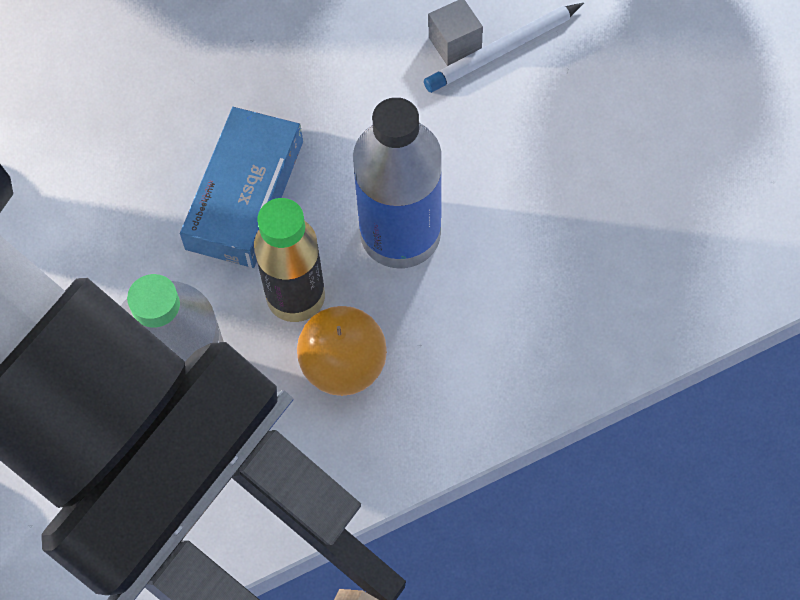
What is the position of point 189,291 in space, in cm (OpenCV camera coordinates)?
(-13.3, -0.5, 93.4)

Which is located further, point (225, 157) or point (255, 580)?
point (225, 157)

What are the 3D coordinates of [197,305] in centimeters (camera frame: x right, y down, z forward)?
(-12.7, 0.3, 92.7)

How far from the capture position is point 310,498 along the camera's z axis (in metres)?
0.58

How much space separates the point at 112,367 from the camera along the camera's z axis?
53.8cm

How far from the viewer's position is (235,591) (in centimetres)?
56.6

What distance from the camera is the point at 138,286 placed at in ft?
2.94

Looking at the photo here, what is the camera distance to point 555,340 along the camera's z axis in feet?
3.41

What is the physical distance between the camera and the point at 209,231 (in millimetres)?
1051

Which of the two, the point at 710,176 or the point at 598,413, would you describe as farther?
the point at 710,176

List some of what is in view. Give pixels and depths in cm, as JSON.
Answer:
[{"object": "cube", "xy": [455, 31], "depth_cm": 111.7}, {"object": "bottle", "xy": [398, 186], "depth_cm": 96.5}]

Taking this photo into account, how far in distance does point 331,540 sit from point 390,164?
1.363 feet

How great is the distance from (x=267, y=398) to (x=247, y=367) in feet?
0.05

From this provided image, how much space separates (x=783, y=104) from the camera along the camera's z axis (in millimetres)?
1119

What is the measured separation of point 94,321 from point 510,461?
50.7 centimetres

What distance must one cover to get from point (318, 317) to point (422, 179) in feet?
0.39

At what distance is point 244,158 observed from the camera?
1077 mm

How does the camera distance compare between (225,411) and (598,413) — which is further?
(598,413)
